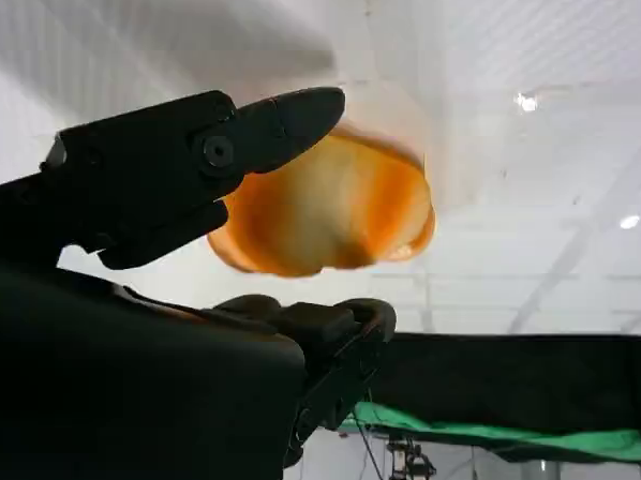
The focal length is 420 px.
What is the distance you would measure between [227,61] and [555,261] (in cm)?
22.5

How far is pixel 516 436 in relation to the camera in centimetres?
69.1

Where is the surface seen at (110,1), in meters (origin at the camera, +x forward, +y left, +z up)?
(0.117, 0.059, 0.068)

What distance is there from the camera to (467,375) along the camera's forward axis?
2.375ft

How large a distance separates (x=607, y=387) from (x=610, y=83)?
704 millimetres

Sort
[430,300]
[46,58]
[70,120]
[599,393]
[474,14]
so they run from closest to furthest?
[474,14], [46,58], [70,120], [430,300], [599,393]

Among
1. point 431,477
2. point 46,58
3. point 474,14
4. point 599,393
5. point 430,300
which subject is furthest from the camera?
point 431,477

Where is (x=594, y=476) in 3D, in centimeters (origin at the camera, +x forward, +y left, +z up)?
(128.7, -83.9, -72.6)

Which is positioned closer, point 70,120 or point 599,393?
point 70,120

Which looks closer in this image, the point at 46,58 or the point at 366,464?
the point at 46,58

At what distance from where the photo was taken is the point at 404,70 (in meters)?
0.130

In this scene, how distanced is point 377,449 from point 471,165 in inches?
50.08

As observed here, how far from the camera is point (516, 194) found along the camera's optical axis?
0.628 ft

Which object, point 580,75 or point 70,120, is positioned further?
point 70,120

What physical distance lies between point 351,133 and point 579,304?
275mm

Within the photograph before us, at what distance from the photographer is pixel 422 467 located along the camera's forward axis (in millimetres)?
1154

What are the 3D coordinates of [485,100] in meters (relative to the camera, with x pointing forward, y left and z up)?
(0.139, -0.054, 0.046)

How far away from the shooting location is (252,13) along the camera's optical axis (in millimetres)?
116

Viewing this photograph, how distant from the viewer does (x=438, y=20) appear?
0.113 m

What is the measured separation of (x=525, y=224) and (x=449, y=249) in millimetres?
49

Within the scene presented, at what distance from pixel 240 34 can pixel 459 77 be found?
0.068m

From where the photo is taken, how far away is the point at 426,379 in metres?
0.748

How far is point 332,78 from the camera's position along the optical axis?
0.448 feet
